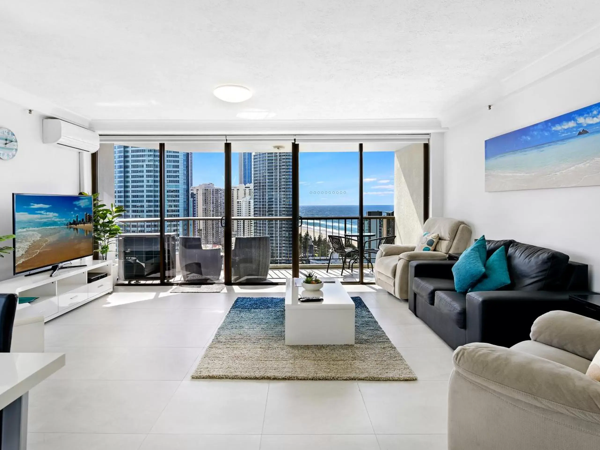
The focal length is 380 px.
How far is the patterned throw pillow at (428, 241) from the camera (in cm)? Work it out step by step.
Edge pixels: (415, 250), (437, 233)
Real size ≈ 35.2 cm
Apparent size = √((437 − 415)² + (250 − 233)²) = 28 px
Distance from the camera = focal length × real size ÷ apparent size = 380 × 35.2 ÷ 28 = 477.7 cm
